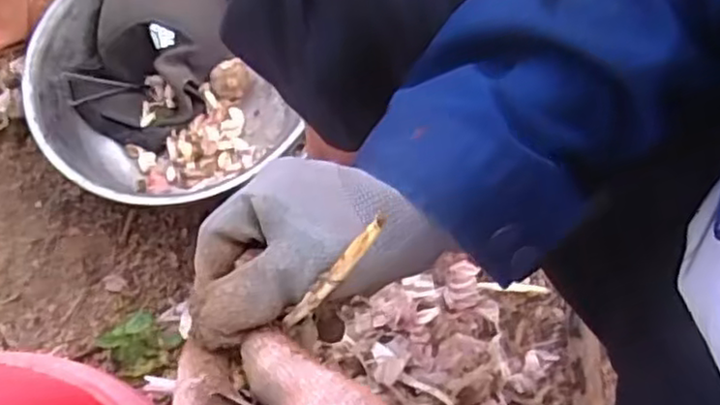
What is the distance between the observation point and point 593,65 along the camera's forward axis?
365 mm

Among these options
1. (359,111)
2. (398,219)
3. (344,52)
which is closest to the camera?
(398,219)

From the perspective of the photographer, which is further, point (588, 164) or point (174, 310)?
point (174, 310)

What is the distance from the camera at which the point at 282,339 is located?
33.5cm

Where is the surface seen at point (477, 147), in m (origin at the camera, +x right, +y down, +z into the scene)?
(0.058, -0.027, 0.339)

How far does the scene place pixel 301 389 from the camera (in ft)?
1.003

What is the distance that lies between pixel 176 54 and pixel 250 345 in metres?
0.642

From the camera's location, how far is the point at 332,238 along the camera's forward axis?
0.333 meters

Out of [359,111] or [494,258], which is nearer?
[494,258]

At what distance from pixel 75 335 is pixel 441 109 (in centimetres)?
64.3

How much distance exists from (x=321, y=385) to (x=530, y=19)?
0.232 meters

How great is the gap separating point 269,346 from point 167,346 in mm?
516

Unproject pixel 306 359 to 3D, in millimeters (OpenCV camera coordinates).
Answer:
(-25, 74, 322)

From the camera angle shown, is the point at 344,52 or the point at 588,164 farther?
the point at 344,52

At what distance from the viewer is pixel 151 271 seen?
0.854 m

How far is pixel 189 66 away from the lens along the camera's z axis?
90.1 centimetres

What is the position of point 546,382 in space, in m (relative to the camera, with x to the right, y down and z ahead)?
(0.213, 0.206, 0.785)

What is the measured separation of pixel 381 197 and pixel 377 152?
3.7cm

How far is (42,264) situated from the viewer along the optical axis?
0.868 m

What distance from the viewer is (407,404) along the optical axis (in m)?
0.697

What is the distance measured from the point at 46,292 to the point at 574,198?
69.5cm

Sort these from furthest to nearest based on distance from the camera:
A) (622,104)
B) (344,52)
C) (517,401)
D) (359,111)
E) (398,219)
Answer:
(517,401)
(359,111)
(344,52)
(622,104)
(398,219)

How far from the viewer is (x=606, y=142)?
1.239 ft
